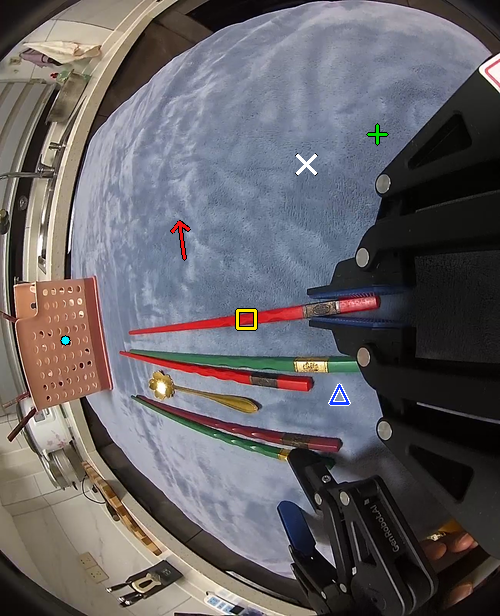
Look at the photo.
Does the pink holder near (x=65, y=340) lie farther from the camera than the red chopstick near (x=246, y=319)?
Yes.
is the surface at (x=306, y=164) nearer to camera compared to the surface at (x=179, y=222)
Yes.
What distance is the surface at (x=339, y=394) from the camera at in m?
0.123
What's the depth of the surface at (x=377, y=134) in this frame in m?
0.090
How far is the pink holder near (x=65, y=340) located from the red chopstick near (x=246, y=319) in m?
0.293
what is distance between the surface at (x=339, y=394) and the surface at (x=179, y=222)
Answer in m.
0.168
